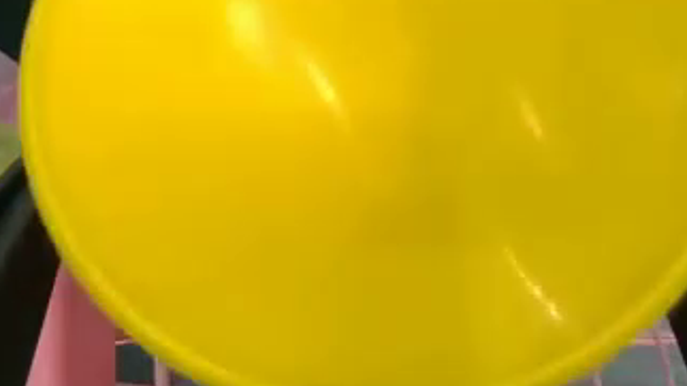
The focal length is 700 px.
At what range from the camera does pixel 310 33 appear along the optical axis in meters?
0.091

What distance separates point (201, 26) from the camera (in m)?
0.086

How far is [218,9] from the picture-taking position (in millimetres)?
85

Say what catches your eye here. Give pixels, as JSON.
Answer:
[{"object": "lid", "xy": [391, 99]}]

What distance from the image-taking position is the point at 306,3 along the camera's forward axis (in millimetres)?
89

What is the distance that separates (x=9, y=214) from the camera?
0.096m
